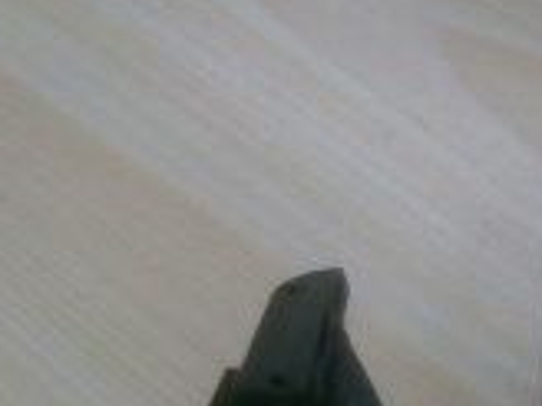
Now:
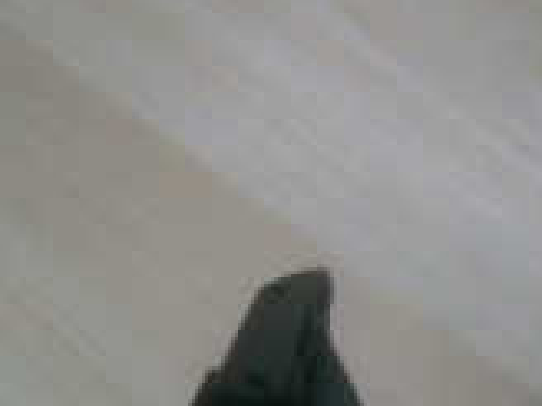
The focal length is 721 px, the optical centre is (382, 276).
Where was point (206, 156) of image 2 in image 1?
[110, 137]
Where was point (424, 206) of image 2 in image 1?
[325, 183]
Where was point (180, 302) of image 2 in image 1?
[86, 284]
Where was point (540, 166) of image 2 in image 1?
[437, 141]
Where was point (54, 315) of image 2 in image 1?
out of view
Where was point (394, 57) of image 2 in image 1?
[295, 33]
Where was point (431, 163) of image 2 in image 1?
[331, 139]
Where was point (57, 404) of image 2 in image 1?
out of view
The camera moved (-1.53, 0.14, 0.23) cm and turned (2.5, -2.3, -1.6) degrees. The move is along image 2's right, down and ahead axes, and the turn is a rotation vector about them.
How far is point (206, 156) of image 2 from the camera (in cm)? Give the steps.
Same point in image 1: (110, 137)
Lens distortion: small
With the camera's turn undone = (110, 137) rotated by (-2.5, 2.3, 1.6) degrees = (148, 164)
Disparity in x = 148 − 206 = -58 px
Pixels from centre = 148 − 382 = -234 px
Depth = (focal length × move right − pixels from centre × move ahead) ÷ disparity = (721 × (-1.53) − (-234) × 0.23) ÷ (-58) = (-1103.13 − (-53.82)) ÷ (-58) = -1049.31 ÷ (-58) = 18.1 cm
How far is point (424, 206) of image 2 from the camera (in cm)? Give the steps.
Same point in image 1: (325, 183)
Lens distortion: small
With the camera's turn undone = (325, 183) rotated by (-2.5, 2.3, 1.6) degrees = (356, 214)
Disparity in x = 356 − 424 = -68 px
Pixels from centre = 356 − 382 = -26 px
Depth = (focal length × move right − pixels from centre × move ahead) ÷ disparity = (721 × (-1.53) − (-26) × 0.23) ÷ (-68) = (-1103.13 − (-5.98)) ÷ (-68) = -1097.15 ÷ (-68) = 16.1 cm
